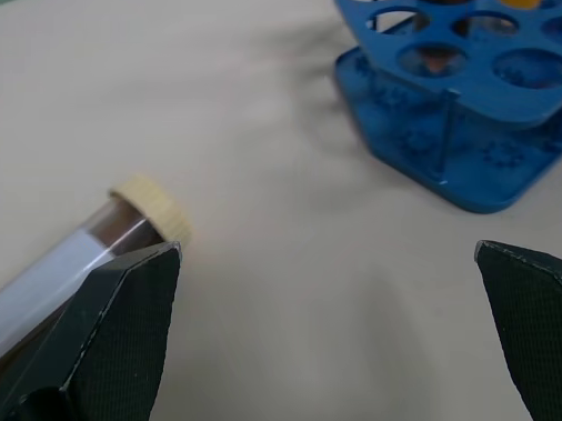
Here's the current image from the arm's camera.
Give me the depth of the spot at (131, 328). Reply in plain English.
The estimated depth of the spot at (131, 328) from the camera is 7.3 cm.
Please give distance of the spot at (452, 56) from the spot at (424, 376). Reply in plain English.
From the spot at (452, 56) to the spot at (424, 376) it is 12.3 cm.
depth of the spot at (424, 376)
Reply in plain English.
The camera sees the spot at (424, 376) at a depth of 12.8 cm.
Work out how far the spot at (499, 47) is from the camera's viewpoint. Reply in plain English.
The spot at (499, 47) has a depth from the camera of 16.9 cm.
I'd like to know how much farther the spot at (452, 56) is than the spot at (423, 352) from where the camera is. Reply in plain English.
Along the optical axis, the spot at (452, 56) lies beyond the spot at (423, 352) by 4.1 cm.
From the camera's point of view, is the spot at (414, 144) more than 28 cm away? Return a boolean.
False
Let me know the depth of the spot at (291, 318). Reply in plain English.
The estimated depth of the spot at (291, 318) from the camera is 14.7 cm.
